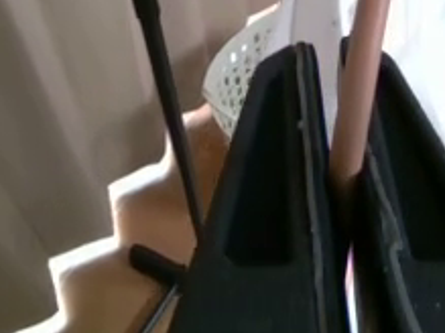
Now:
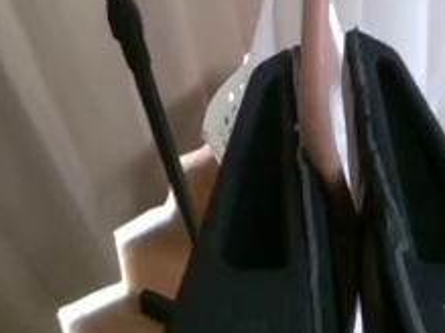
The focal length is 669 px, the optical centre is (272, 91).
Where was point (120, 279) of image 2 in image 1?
[112, 232]
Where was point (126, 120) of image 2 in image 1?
[127, 71]
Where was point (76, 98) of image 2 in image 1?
[78, 48]
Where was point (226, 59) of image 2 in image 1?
[230, 21]
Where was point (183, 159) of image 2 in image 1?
[185, 118]
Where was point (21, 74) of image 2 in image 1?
[25, 20]
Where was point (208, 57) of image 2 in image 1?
[212, 17]
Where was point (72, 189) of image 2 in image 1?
[69, 140]
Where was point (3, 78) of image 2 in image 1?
[7, 22]
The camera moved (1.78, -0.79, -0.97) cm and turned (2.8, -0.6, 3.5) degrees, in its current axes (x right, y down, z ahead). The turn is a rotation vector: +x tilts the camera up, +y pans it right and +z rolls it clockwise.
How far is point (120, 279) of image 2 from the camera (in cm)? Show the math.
In image 1: (112, 232)
Lens distortion: small
Corrected for the turn = (112, 232) rotated by (-2.8, 0.6, -3.5) degrees = (128, 276)
Shift in x = 128 - 120 = 8 px, too small to triangulate
Depth ≈ 136.1 cm
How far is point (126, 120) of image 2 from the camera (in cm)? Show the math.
In image 1: (127, 71)
Lens distortion: small
Corrected for the turn = (127, 71) rotated by (-2.8, 0.6, -3.5) degrees = (134, 112)
Shift in x = 134 - 126 = 8 px, too small to triangulate
Depth ≈ 124.4 cm
